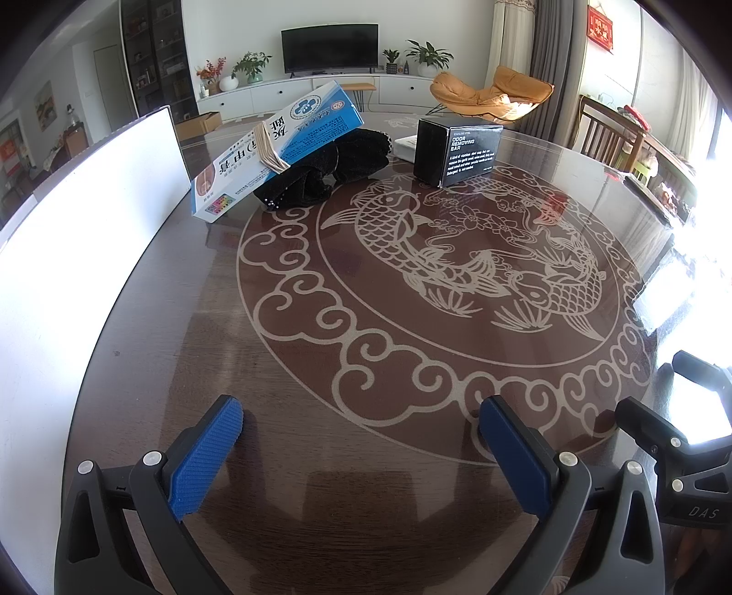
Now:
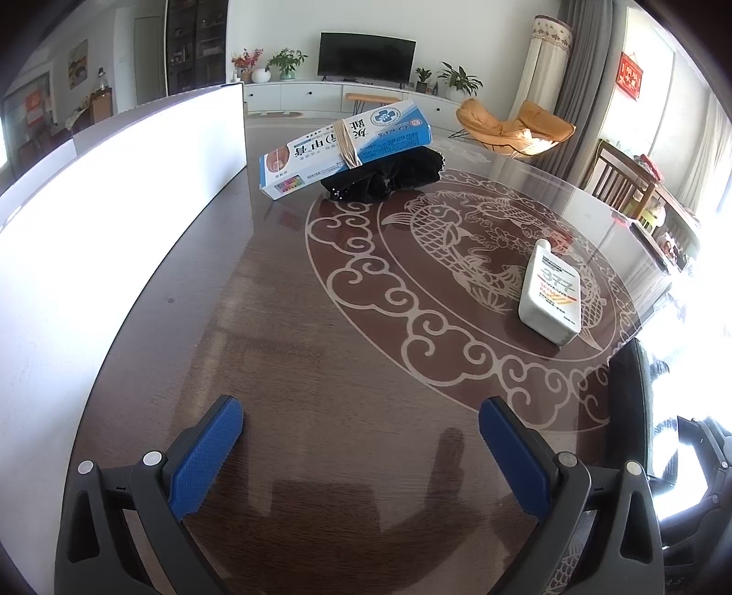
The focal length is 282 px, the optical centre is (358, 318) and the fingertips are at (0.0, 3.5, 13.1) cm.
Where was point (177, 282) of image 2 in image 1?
[121, 333]
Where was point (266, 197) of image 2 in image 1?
[202, 222]
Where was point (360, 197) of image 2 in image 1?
[298, 202]
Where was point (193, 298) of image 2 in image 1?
[134, 348]
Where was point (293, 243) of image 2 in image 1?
[229, 269]
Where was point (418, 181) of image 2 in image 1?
[365, 169]
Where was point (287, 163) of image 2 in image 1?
[213, 183]
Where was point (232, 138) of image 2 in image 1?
[168, 166]
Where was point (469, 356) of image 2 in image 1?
[419, 382]
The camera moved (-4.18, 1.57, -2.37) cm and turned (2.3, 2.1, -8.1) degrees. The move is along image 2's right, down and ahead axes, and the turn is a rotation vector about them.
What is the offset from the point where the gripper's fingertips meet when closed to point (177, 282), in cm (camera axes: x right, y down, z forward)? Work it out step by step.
Same point in image 1: (121, 333)
Lens distortion: too large to triangulate
Depth ≈ 15.4 cm
Right of the camera ≈ -11.7 cm
Down from the camera ≈ -2.3 cm
Offset = (right, down, depth) − fingertips = (-11.7, -2.3, 15.4) − (0.0, 3.5, 13.1) = (-11.7, -5.8, 2.3) cm
Is that point where the fingertips would close? no
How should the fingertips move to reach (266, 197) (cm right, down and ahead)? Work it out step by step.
Same point in image 1: (202, 222)
Lens distortion: too large to triangulate
Depth ≈ 22.1 cm
Right of the camera ≈ -8.0 cm
Down from the camera ≈ -10.5 cm
Offset = (right, down, depth) − fingertips = (-8.0, -10.5, 22.1) − (0.0, 3.5, 13.1) = (-8.0, -14.0, 9.0) cm
Is that point where the fingertips would close? no
